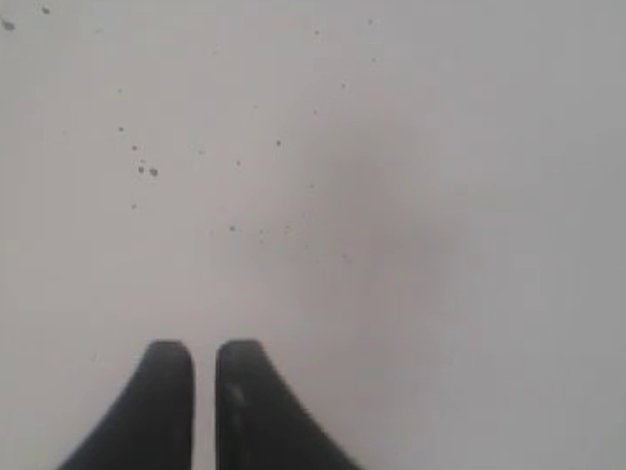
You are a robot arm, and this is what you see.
Q: Find the depth of the point at (356, 453). Answer in a sentence.
A: The camera is separated from the point at (356, 453) by 0.69 m.
Q: Camera-to-point at (446, 232) range? Answer in a sentence.
A: The distance from the camera to the point at (446, 232) is 0.68 m.
Q: Range to the point at (121, 111)? Answer in a sentence.
A: The depth at the point at (121, 111) is 0.60 m.
Q: Tell me the distance from the viewpoint to the point at (404, 153). Answer in a sentence.
A: Relative to the camera, the point at (404, 153) sits at a depth of 0.66 m.
Q: Is distance camera to the point at (497, 174) smaller than 0.3 m? (Y/N)
A: N
Q: What distance separates the point at (398, 341) from the camera? Answer in a sentence.
A: The estimated depth of the point at (398, 341) from the camera is 0.69 m.
